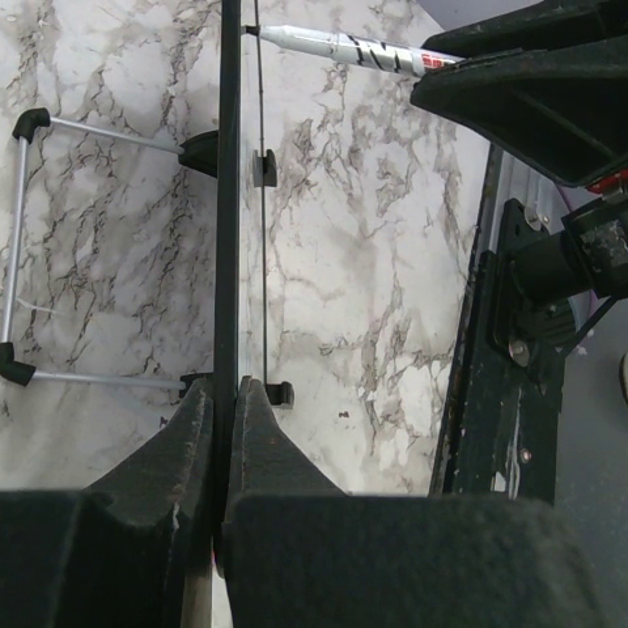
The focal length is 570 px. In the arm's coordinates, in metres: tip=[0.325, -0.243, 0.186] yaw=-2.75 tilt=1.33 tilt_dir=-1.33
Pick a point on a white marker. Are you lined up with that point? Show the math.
White marker: pixel (349, 49)
Going straight down, the gripper lands at: (65, 476)
Error right in the image ~ 0.040 m
Error up in the image ~ 0.135 m
Image right, in the arm's axes = (cos(yaw), sin(yaw)) = (cos(-2.75), sin(-2.75)) = (-0.924, -0.382)
Image up, in the arm's axes = (-sin(yaw), cos(yaw)) = (0.382, -0.924)
Move = error right * image right + error up * image up = 0.040 * (-0.924, -0.382) + 0.135 * (0.382, -0.924) = (0.015, -0.140) m
Goal = tip + move = (0.325, -0.243) + (0.015, -0.140) = (0.340, -0.383) m
Length of the move = sqrt(0.015**2 + (-0.140)**2) = 0.141 m
Lined up (within 0.02 m)? 0.141 >= 0.02, so no
